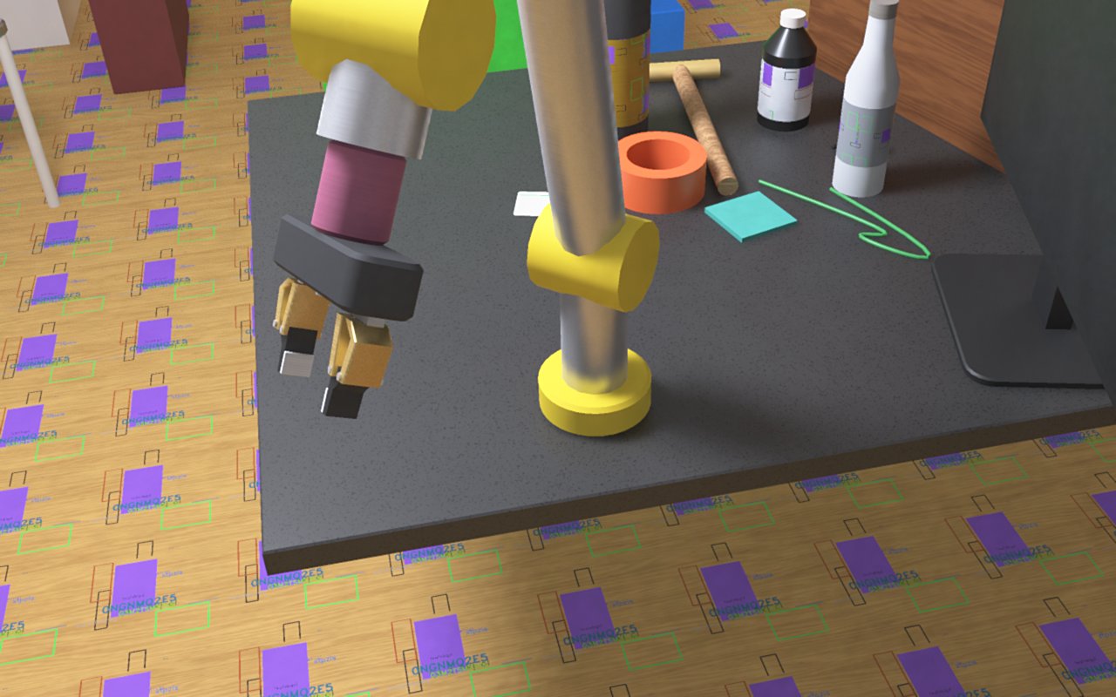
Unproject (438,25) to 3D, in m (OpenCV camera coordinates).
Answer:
(-0.065, -0.176, 0.650)

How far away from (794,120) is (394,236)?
0.549 meters

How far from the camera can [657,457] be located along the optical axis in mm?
1074

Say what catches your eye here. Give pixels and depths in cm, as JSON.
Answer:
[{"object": "hammer", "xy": [699, 113], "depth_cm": 154.8}, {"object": "bottle", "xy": [787, 75], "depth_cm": 150.9}]

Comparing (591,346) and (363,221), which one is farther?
(591,346)

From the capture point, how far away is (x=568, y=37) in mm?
840

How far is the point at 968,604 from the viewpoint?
1853mm

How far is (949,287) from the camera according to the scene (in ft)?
4.116

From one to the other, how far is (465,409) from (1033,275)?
622 millimetres

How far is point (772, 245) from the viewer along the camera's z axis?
52.93 inches

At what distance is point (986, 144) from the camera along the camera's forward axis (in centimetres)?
146.8

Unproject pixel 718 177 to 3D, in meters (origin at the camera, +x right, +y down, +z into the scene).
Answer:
(0.192, -0.204, 1.426)

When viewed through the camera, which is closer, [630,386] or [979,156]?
[630,386]

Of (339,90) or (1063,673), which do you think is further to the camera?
(1063,673)

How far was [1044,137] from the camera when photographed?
1.176 meters

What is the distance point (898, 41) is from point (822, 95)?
0.130 meters

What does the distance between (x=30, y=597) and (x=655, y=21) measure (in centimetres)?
196.4

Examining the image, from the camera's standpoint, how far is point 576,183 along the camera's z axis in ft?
3.076
